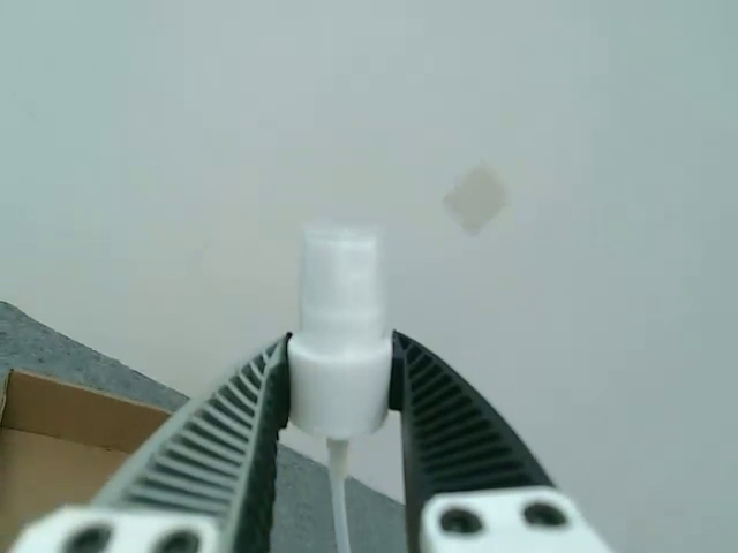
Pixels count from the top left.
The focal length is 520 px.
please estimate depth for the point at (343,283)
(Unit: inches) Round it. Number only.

5

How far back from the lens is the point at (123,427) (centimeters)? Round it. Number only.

47

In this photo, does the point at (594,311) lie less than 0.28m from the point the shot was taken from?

No.

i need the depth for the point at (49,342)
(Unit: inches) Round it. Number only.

22

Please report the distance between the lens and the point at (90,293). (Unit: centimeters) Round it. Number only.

56

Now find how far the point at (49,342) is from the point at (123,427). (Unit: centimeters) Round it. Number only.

15

